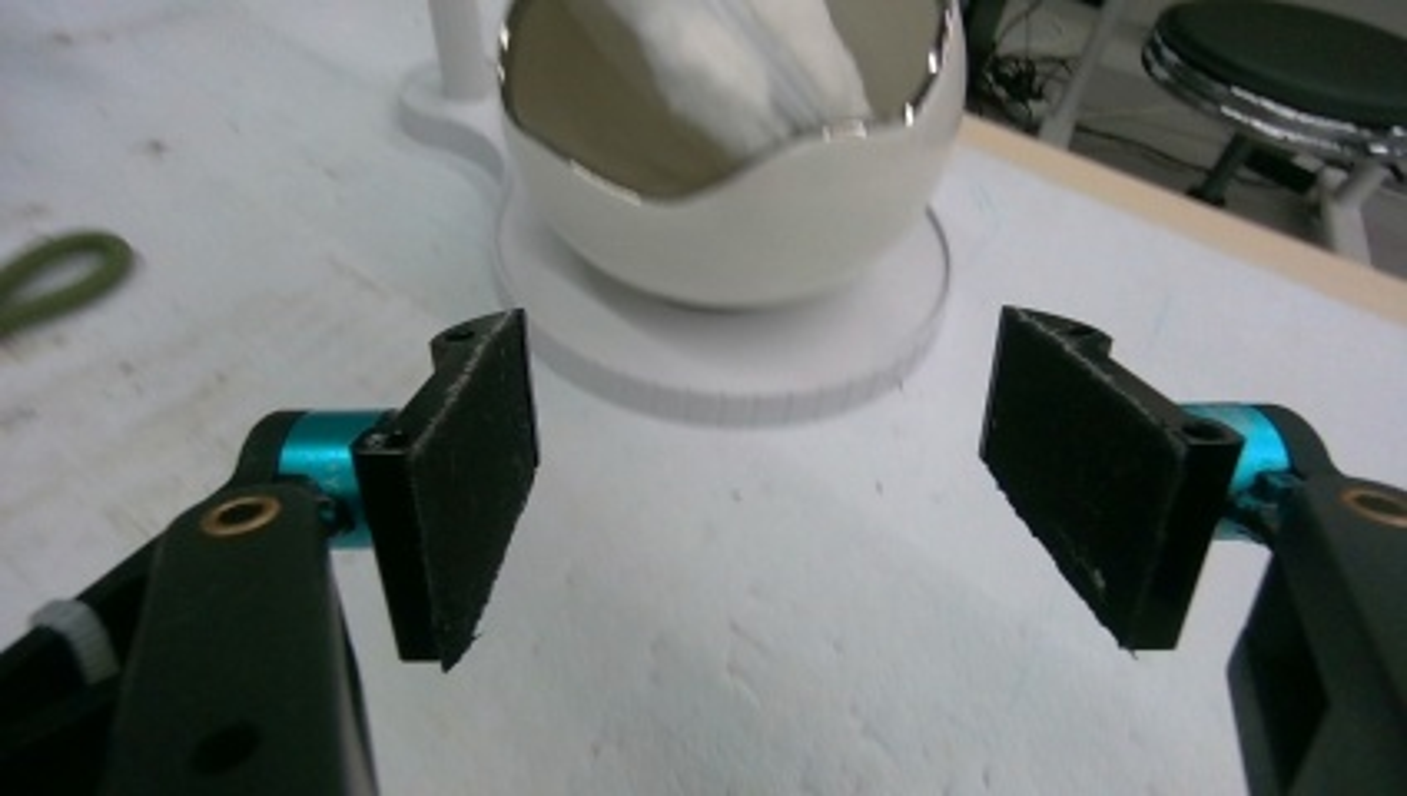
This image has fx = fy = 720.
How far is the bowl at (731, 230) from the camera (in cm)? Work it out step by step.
Real size ≈ 11.6 cm
Opposite edges: (512, 154), (947, 154)
Apparent size = 947 - 512 = 435 px
Distance = focal length * real size / apparent size = 720 * 11.6 / 435 = 19.2 cm
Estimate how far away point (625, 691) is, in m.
0.167
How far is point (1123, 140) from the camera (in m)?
1.686
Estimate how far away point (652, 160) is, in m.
0.175
